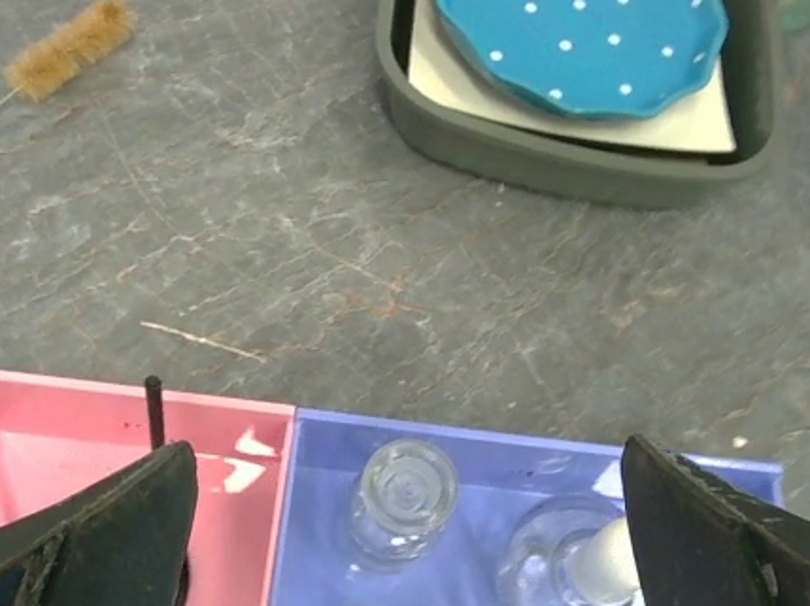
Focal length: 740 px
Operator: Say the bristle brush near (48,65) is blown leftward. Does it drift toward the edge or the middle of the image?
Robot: The edge
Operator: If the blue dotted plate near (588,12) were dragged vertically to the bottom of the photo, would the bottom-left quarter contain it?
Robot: No
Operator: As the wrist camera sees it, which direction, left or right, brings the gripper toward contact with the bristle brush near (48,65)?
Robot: Left
